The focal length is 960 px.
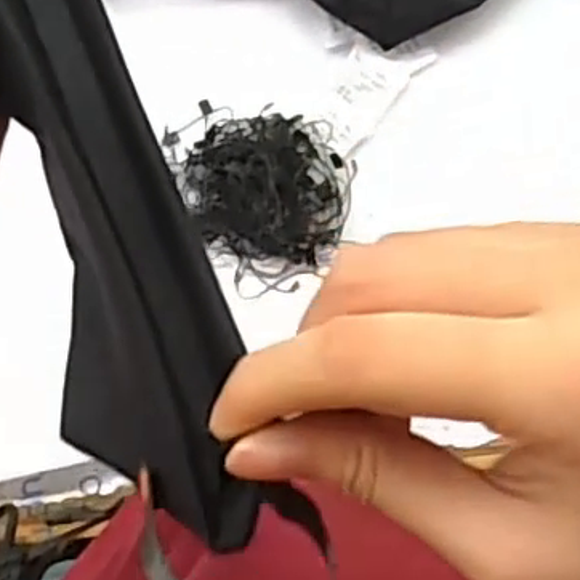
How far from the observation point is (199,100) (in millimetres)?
584

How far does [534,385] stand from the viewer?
16.8cm

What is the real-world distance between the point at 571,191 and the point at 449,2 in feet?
0.458

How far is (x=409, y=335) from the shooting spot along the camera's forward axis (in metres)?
0.173

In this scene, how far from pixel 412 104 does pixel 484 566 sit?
1.433 feet

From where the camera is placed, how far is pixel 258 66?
58.7 cm

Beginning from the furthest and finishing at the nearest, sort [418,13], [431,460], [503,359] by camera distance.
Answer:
[418,13] > [431,460] > [503,359]

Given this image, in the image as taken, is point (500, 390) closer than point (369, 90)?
Yes

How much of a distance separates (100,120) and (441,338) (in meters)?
0.094

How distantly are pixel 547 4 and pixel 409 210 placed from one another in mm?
156

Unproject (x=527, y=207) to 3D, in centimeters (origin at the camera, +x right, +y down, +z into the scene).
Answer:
(14.8, -5.2, 60.4)

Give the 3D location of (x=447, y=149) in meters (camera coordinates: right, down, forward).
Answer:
(0.098, -0.088, 0.596)

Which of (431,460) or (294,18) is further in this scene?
(294,18)

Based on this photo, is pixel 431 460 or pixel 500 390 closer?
pixel 500 390

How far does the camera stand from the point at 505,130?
1.963ft

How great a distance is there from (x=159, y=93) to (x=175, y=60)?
2.3cm

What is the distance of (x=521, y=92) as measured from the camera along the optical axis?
0.597 m

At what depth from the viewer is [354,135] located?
586 millimetres

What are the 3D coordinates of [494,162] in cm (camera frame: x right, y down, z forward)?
(12.7, -8.0, 60.1)

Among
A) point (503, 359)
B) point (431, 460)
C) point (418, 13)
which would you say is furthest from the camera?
point (418, 13)

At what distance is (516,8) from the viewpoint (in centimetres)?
59.4

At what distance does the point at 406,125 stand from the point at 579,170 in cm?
11.1

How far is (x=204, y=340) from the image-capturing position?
8.49 inches
